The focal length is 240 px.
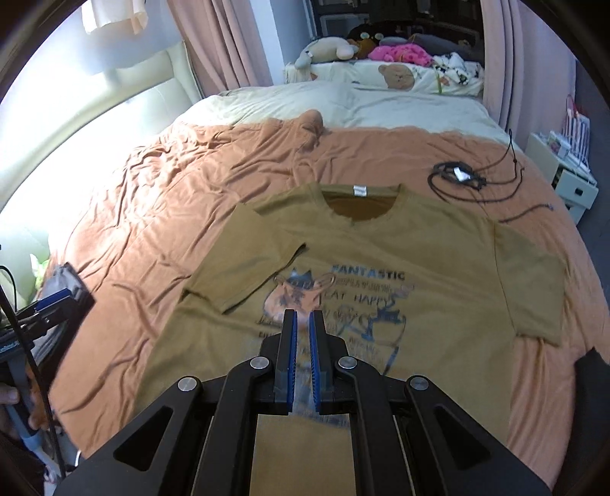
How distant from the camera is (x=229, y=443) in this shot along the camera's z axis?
1.78 inches

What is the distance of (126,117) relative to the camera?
0.926 meters

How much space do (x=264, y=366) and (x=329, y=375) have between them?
0.072 ft

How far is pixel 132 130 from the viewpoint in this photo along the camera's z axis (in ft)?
3.259

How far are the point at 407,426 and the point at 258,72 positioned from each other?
1.681 metres

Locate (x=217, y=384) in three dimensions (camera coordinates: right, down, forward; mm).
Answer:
(-29, 43, 71)

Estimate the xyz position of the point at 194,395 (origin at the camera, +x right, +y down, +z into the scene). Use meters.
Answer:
(-0.033, 0.043, 0.061)

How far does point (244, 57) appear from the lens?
3.606 ft

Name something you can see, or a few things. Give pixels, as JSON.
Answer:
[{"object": "black cord", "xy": [461, 176]}, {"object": "orange bedspread", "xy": [172, 198]}]

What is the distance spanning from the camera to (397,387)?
6.9cm

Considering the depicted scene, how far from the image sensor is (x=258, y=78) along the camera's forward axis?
1223 mm

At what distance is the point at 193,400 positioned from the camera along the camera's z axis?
0.195ft

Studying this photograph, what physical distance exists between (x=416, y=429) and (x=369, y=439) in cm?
1.8

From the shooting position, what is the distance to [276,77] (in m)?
1.223

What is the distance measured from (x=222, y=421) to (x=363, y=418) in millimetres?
38
